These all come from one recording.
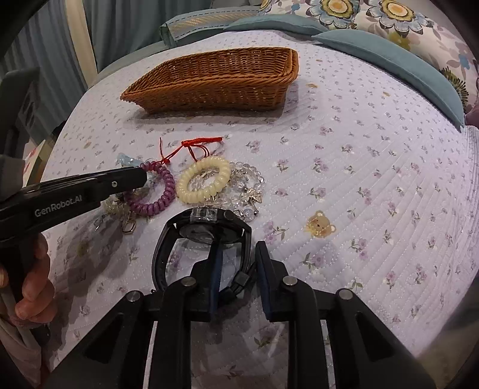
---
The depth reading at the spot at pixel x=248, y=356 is 85 mm.
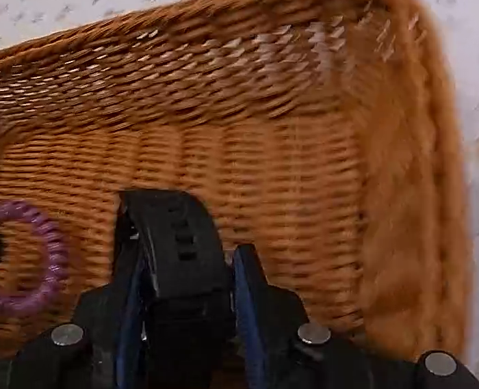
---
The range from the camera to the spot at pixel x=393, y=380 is 76 mm.
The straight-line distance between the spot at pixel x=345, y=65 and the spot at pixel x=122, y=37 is 107 mm.
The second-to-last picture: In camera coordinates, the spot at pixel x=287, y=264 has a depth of 118 mm.
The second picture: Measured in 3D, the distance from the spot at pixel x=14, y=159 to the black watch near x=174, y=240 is 188 mm.
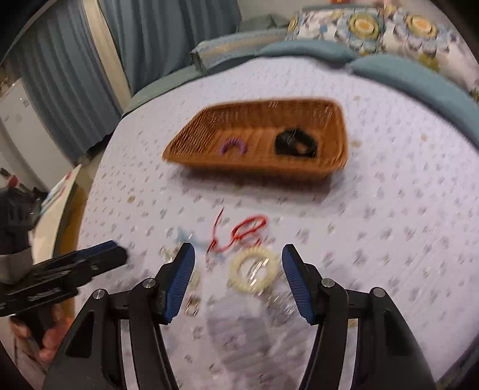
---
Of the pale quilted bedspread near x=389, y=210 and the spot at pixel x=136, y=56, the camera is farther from the spot at pixel x=136, y=56.
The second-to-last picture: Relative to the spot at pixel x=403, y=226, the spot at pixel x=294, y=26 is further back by 38 mm.
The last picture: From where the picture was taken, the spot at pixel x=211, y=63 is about 909 mm away.
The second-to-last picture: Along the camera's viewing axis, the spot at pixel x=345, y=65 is 172 mm out.
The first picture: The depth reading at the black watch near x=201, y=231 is 110 mm.
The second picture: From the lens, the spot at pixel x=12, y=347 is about 177 mm away.
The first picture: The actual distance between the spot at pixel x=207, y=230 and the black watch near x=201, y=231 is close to 4 mm.
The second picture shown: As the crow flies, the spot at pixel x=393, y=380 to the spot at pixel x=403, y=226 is 63 mm.
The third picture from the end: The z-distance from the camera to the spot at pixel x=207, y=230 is 109 mm.
